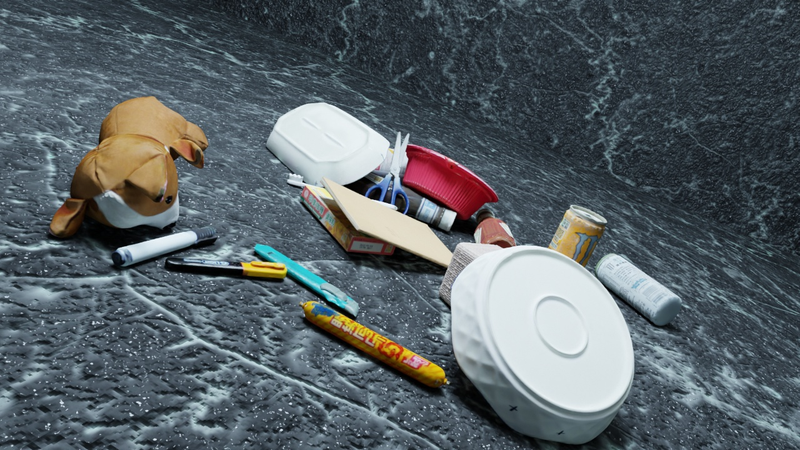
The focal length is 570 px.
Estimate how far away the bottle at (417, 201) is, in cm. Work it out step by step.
Endpoints: (359, 179), (453, 223)
Actual size ≈ 17.6 cm
Size in the image = √((453 − 359)² + (223 − 179)²) = 104 px
Distance = focal length × actual size / size in the image = 570 × 17.6 / 104 = 96.5 cm
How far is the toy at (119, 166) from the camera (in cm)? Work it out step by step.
Endpoints: (136, 98), (66, 237)
Actual size ≈ 16.7 cm
Size in the image = √((136 − 66)² + (237 − 98)²) = 156 px
Distance = focal length × actual size / size in the image = 570 × 16.7 / 156 = 61.0 cm
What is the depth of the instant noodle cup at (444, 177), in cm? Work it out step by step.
Endpoints: (407, 146), (497, 201)
Actual size ≈ 18.9 cm
Size in the image = √((497 − 407)² + (201 − 146)²) = 105 px
Distance = focal length × actual size / size in the image = 570 × 18.9 / 105 = 102.6 cm
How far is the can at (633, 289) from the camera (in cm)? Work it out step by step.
Endpoints: (599, 260), (675, 316)
Actual size ≈ 16.1 cm
Size in the image = √((675 − 599)² + (316 − 260)²) = 94 px
Distance = focal length × actual size / size in the image = 570 × 16.1 / 94 = 97.6 cm
